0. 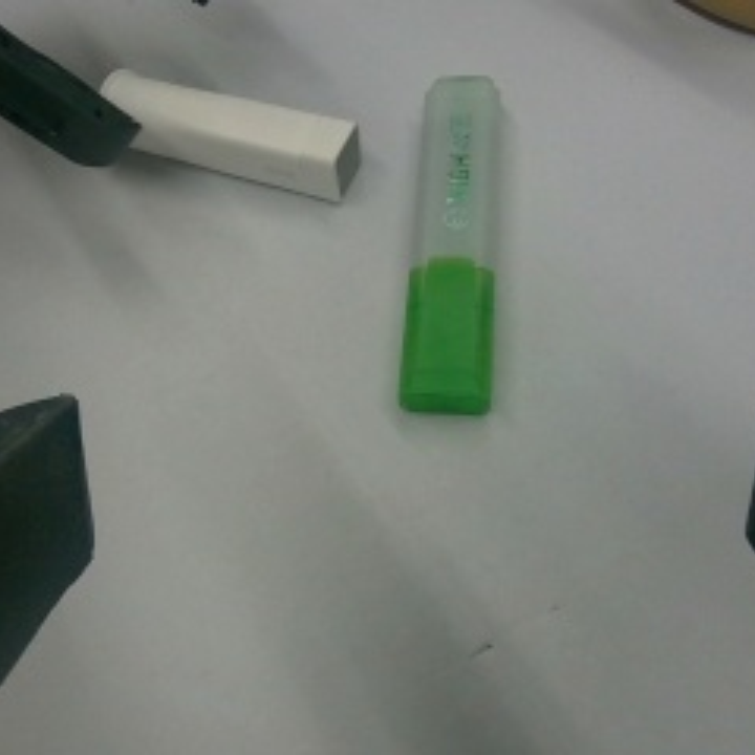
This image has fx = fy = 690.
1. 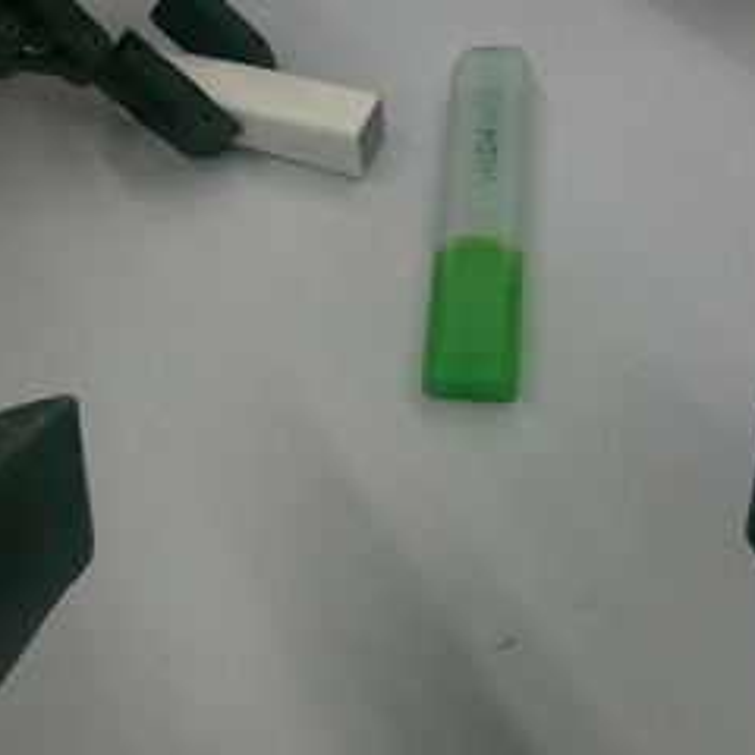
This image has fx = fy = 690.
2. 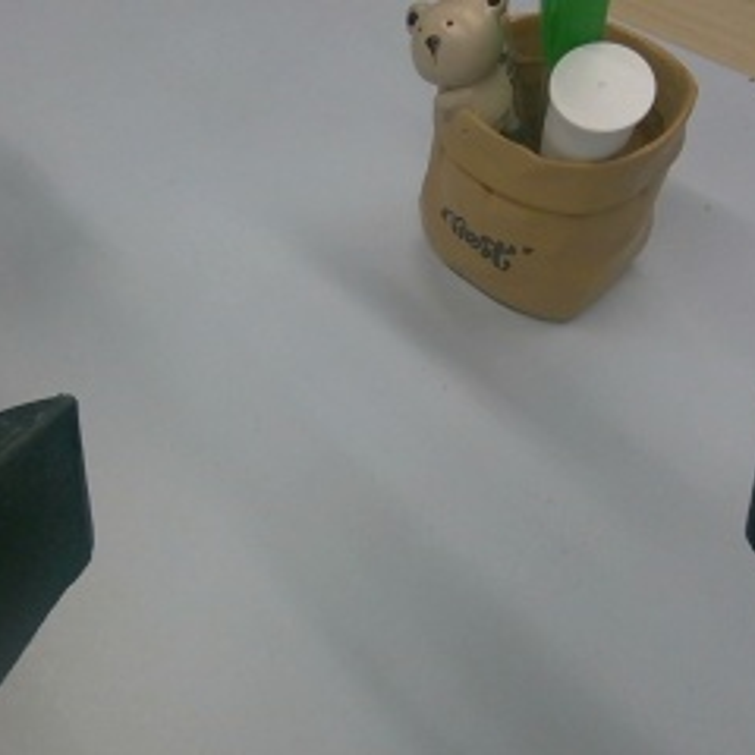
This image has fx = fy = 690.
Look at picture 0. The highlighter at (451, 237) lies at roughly 19 cm from the camera.
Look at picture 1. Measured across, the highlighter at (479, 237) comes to 2 cm.
